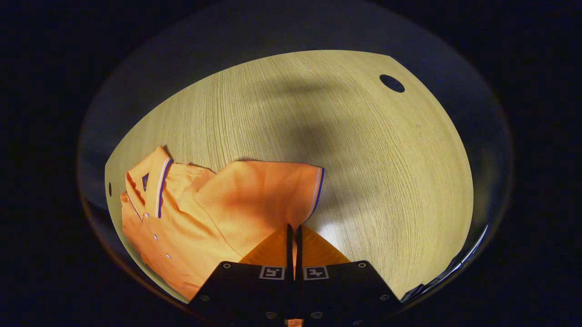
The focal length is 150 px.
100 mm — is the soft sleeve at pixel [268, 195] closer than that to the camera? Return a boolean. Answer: False
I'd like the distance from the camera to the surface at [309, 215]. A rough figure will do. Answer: 149 mm.
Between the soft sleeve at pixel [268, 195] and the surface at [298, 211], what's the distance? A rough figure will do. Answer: 38 mm.
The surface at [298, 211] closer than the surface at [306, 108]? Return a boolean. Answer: True
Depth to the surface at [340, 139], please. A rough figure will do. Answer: 166 mm.
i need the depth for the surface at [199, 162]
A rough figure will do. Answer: 170 mm.
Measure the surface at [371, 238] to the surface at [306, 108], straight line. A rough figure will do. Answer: 206 mm.
